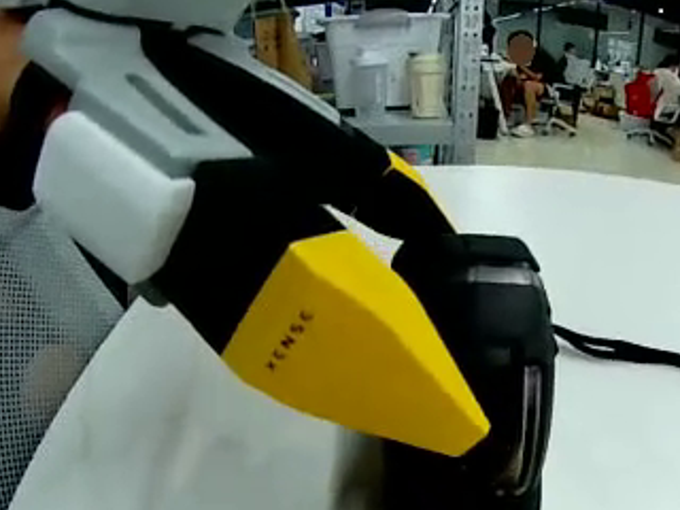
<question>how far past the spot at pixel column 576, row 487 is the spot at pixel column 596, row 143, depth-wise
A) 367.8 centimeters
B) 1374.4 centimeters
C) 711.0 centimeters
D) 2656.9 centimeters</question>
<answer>A)</answer>
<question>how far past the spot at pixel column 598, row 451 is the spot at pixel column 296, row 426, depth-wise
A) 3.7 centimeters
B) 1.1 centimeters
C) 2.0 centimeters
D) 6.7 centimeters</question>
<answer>A)</answer>
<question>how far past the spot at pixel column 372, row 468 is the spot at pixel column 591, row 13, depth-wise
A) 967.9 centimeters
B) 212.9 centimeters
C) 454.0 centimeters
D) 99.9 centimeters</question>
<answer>C)</answer>
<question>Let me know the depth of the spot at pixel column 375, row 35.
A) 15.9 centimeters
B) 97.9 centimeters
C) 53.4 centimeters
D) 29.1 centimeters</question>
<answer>B)</answer>
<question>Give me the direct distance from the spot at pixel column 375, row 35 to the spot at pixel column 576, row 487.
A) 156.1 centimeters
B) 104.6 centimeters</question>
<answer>B)</answer>
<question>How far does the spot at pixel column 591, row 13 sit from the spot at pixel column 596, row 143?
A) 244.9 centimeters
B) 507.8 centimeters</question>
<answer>A)</answer>
